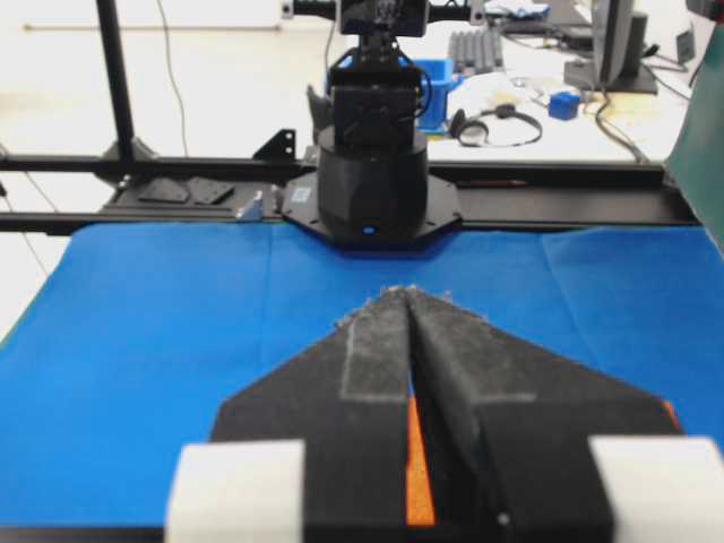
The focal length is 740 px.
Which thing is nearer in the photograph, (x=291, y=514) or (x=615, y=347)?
(x=291, y=514)

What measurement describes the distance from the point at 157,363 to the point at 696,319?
420mm

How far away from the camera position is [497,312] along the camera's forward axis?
0.586m

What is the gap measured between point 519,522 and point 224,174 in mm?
793

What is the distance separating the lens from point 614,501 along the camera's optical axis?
7.7 centimetres

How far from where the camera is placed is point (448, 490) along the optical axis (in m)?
0.115

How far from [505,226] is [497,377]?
0.639 m

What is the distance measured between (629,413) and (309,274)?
0.554 metres

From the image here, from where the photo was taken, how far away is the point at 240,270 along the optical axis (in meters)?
0.644

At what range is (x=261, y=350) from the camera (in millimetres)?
547

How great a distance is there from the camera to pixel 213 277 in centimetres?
63.4

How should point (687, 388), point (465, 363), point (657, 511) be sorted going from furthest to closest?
point (687, 388)
point (465, 363)
point (657, 511)

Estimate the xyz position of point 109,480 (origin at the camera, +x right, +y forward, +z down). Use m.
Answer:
(-0.150, 0.439, 0.120)

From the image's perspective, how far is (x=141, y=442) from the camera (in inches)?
18.30

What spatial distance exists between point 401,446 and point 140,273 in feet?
1.945

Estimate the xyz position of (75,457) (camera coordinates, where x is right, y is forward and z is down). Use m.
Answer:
(-0.177, 0.456, 0.110)

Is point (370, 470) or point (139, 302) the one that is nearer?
point (370, 470)

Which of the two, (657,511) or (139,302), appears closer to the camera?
(657,511)

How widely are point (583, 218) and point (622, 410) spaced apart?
68.3 centimetres

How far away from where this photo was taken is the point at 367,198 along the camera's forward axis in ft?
2.168

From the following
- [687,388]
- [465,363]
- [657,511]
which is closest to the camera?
[657,511]

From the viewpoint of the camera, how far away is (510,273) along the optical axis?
64.0cm

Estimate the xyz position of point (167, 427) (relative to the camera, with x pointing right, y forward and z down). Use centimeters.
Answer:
(-12.4, 47.6, 9.5)
